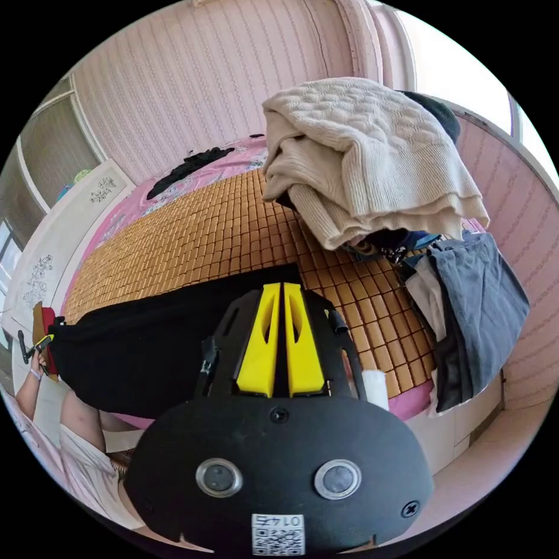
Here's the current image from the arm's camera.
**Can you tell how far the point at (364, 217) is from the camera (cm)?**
14.6 centimeters

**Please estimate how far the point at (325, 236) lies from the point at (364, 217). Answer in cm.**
4.5 centimeters

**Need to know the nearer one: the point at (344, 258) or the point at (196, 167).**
The point at (344, 258)

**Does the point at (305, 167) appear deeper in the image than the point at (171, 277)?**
No

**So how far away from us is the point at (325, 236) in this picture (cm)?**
15.5 centimeters

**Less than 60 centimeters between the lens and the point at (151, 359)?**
Yes

